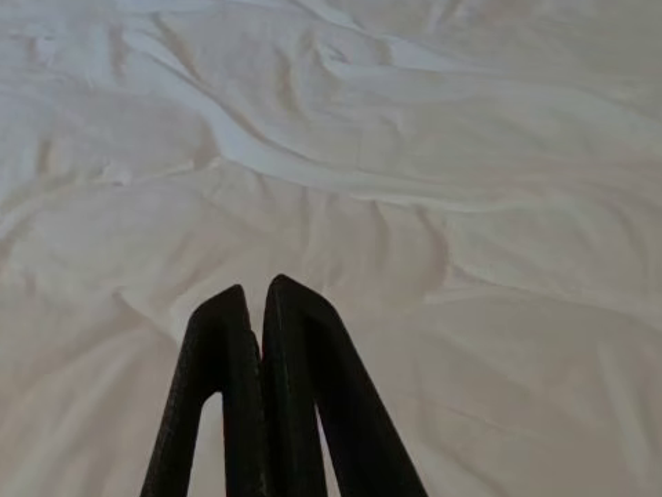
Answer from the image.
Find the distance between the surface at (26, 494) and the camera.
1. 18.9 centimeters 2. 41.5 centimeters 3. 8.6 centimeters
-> 2.
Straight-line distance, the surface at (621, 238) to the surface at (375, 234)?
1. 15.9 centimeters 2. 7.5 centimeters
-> 1.
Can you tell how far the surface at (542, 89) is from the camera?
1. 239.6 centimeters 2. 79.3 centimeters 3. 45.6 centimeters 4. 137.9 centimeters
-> 2.
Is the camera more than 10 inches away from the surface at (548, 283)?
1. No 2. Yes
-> 2.
